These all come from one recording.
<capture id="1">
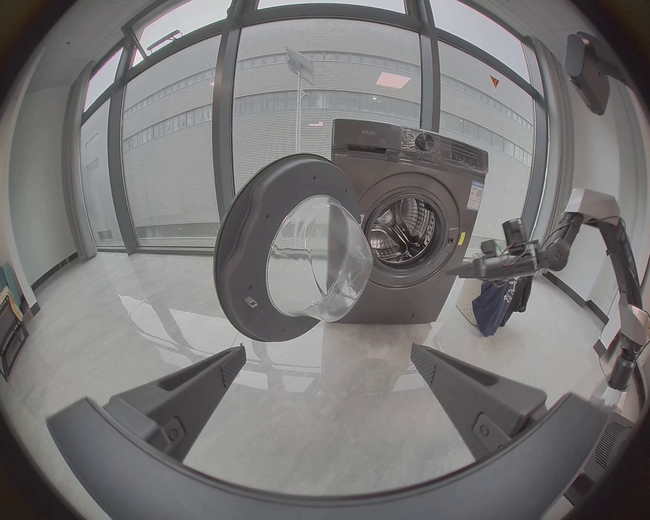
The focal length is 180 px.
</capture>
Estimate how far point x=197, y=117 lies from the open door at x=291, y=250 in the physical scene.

~62.0 inches

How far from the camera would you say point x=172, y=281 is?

~40.6 inches

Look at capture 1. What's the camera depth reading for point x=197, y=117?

~37.4 inches

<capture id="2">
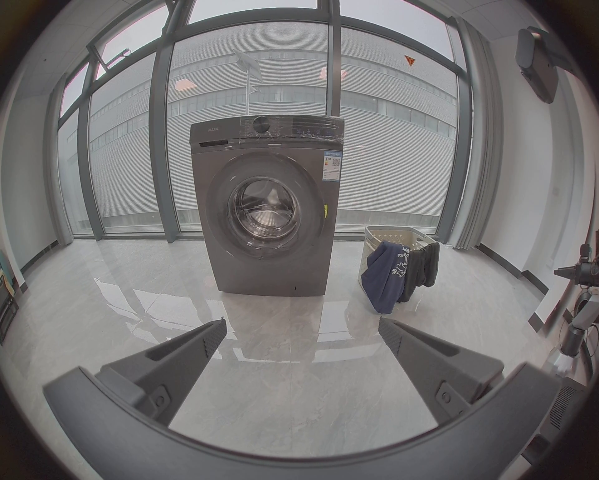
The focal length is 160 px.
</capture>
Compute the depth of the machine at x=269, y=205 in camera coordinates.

~25.1 inches

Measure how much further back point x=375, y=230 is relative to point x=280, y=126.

~15.8 inches

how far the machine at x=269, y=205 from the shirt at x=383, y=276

~22.9 inches

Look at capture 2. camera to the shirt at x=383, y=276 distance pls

~26.5 inches

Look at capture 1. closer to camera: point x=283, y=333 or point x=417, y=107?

point x=283, y=333

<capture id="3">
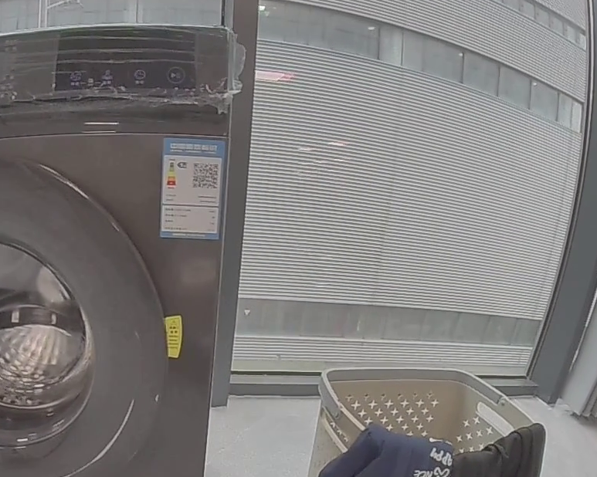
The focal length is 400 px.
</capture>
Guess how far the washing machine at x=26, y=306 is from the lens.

~16.4 inches

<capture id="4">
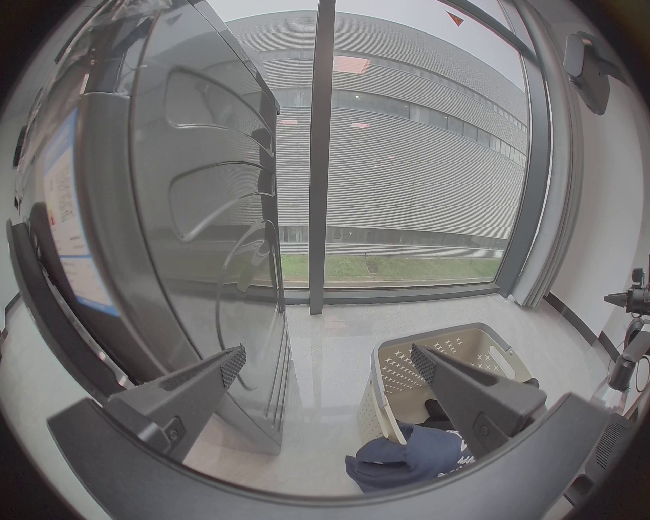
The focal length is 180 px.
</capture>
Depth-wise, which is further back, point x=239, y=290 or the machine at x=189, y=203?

point x=239, y=290

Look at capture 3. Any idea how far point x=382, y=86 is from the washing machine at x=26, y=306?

~49.7 inches

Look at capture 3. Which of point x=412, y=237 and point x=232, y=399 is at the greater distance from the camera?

point x=412, y=237

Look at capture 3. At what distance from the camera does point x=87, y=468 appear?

~17.6 inches

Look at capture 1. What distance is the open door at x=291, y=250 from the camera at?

~12.9 inches

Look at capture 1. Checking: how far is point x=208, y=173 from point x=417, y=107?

~66.5 inches

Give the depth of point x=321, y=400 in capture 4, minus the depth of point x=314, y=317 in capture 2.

-9.0 inches

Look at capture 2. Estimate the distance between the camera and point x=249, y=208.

~25.1 inches

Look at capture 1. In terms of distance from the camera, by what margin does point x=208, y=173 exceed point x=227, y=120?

~7.2 inches

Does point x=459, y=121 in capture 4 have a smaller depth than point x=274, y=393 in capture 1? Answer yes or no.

no

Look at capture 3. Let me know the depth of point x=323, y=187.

~53.3 inches

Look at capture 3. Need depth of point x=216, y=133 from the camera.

~17.6 inches

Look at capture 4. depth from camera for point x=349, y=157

~28.6 inches

